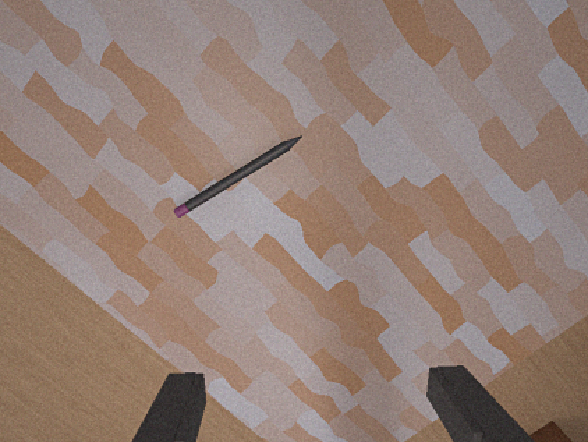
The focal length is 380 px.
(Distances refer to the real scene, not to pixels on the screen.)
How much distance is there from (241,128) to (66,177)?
0.165 meters

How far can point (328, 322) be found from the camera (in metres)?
0.391

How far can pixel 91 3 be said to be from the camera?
12.50 inches

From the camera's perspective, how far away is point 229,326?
38.6 cm

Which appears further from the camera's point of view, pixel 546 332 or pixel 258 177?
pixel 546 332

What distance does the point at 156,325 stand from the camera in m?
0.382

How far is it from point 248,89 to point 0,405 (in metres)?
1.687

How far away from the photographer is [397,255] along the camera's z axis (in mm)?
378

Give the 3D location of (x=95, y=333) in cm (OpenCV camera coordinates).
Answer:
(-70.9, 40.6, 130.4)

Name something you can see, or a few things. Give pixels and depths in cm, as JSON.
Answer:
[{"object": "pen", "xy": [236, 176], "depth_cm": 34.3}]

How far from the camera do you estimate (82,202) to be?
351 millimetres

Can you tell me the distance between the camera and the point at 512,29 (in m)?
0.339

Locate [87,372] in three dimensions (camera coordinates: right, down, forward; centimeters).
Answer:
(-76.7, 56.5, 133.8)

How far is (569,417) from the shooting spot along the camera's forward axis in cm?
148.2

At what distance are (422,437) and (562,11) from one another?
5.134 ft

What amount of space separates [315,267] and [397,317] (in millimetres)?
103
